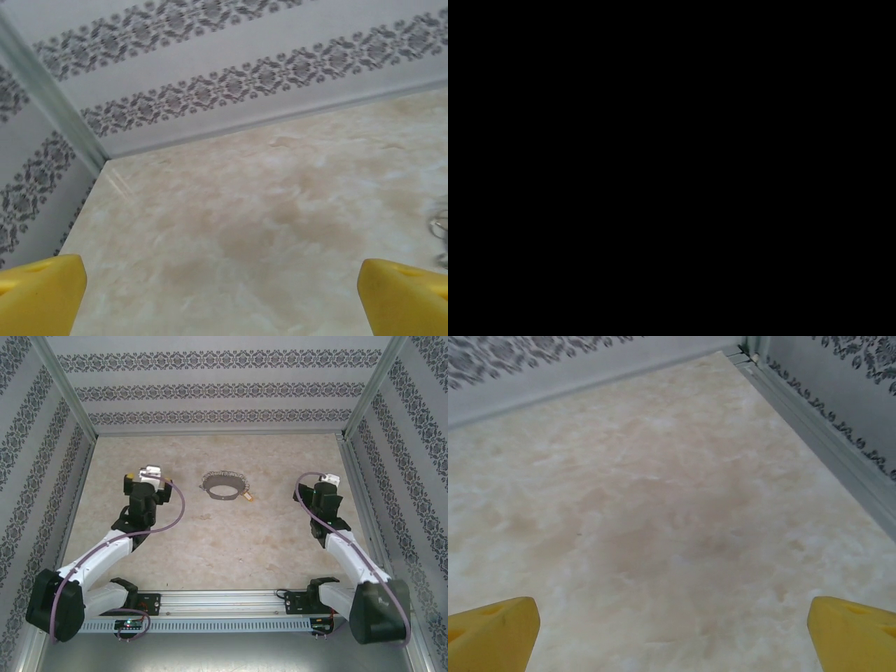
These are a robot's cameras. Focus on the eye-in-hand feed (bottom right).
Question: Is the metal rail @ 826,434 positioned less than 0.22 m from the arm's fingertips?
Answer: nope

